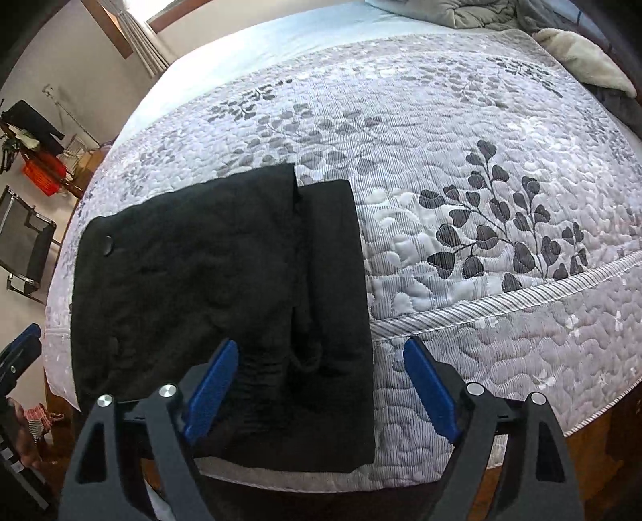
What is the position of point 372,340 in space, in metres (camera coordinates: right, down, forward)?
(0.039, 0.049, 0.175)

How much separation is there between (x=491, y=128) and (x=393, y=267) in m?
0.21

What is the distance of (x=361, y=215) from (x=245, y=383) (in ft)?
0.51

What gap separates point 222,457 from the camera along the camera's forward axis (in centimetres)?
12.6

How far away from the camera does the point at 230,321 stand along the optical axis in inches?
5.17

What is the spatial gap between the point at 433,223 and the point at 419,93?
211 millimetres

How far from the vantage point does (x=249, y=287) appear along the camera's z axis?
133 mm

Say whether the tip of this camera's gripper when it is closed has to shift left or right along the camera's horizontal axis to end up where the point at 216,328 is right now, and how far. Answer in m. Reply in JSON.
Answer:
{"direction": "left", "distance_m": 0.061}

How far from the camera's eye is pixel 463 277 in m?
0.17

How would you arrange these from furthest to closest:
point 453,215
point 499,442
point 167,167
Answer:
point 167,167, point 453,215, point 499,442

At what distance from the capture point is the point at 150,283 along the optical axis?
141 mm

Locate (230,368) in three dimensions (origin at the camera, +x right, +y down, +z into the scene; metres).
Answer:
(-0.040, 0.043, 0.101)

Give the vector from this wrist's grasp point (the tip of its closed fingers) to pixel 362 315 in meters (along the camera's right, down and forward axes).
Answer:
(0.026, -0.010, 0.027)

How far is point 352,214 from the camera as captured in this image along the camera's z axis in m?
0.18

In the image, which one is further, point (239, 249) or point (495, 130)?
point (495, 130)

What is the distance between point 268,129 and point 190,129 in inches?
8.51

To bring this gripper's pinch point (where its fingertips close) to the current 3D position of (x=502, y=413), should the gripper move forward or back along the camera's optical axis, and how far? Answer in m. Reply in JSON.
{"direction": "back", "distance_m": 0.073}

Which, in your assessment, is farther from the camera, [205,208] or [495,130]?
[495,130]

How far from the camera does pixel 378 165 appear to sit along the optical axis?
214 millimetres

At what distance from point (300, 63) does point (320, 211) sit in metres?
0.45

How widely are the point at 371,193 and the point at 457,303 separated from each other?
0.382 feet

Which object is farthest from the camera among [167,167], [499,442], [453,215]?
[167,167]

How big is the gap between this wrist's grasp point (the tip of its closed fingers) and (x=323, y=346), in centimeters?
1.1

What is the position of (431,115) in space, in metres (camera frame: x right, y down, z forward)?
(0.128, -0.184, 0.221)

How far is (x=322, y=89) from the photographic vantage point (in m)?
0.29

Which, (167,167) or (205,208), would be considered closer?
(205,208)

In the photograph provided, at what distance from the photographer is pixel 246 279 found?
134 millimetres
